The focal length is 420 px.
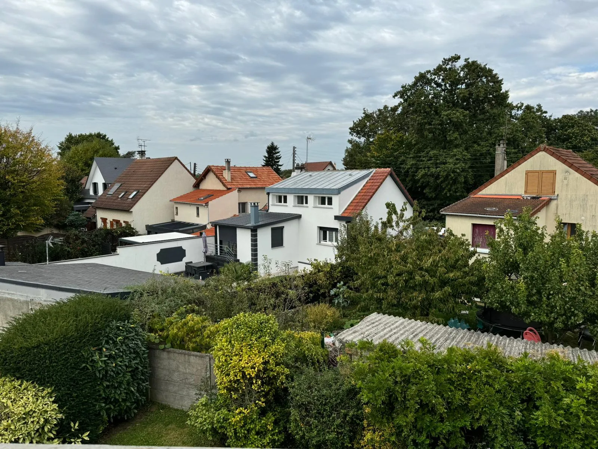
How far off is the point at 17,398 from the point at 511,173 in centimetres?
2535

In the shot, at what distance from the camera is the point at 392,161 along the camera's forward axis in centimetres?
4712

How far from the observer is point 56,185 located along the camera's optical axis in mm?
28141

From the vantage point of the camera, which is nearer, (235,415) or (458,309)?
(235,415)

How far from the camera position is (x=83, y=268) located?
15.0m

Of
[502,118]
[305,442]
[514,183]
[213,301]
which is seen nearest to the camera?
[305,442]

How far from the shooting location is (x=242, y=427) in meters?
7.33

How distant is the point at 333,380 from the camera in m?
7.28

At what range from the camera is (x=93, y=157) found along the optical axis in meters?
60.5

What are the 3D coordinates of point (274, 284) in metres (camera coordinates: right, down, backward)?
(-0.84, 2.02, -14.12)

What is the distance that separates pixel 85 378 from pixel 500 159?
2982cm

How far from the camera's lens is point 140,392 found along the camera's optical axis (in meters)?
9.02

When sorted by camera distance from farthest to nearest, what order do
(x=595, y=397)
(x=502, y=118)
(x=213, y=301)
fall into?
(x=502, y=118) → (x=213, y=301) → (x=595, y=397)

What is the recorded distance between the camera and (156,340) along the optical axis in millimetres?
9266

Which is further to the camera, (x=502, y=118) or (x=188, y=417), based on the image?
(x=502, y=118)

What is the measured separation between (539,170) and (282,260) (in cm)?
1537

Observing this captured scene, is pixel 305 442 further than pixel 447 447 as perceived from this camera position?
Yes

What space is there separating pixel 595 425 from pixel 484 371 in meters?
1.31

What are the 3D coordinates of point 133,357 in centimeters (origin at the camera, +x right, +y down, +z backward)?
(-342, 275, -871)

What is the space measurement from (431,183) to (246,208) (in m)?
18.6

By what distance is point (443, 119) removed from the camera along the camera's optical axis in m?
39.1

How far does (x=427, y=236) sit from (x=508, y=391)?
7.69 metres

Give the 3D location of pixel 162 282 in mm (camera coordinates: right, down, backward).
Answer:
(-3635, 1537, -11172)
